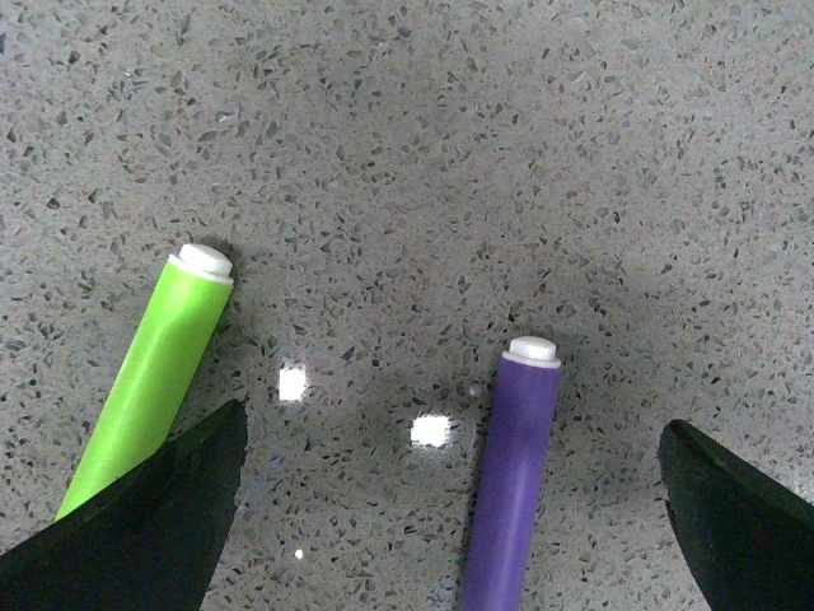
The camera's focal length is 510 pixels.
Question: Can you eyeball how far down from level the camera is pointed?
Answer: roughly 82°

